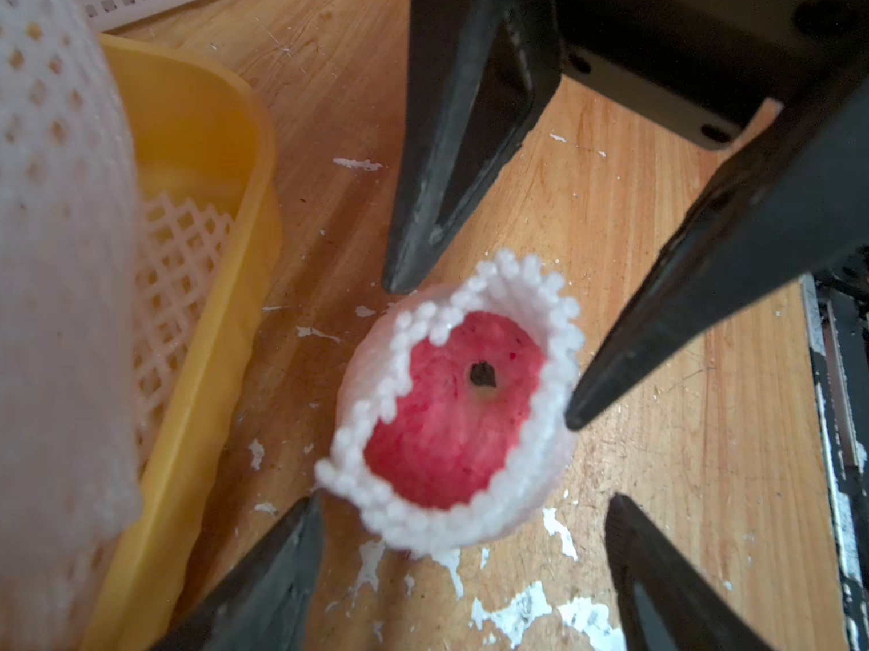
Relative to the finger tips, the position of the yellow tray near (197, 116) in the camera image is higher.
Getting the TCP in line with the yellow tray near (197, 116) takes 0.121 m left and 0.078 m up.
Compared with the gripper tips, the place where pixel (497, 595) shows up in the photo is lower.
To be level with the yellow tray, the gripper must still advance 0.126 m.
